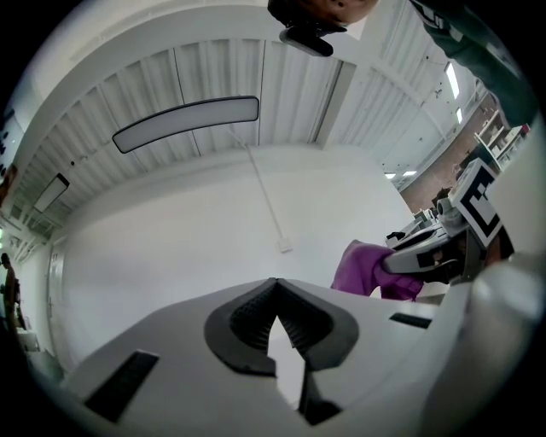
[INFO] the cloth at pixel [367, 269] vs pixel [335, 253] closest: The cloth at pixel [367, 269].
[INFO] viewer distance to pixel [225, 295]: 8 centimeters.
[INFO] camera depth of pixel [266, 190]: 113 centimeters.
[INFO] pixel [345, 237] camera range: 99 centimeters.
[INFO] farther from viewpoint pixel [261, 166] vs pixel [246, 241]: Pixel [261, 166].
[INFO] viewer distance to pixel [291, 300]: 8 centimeters.
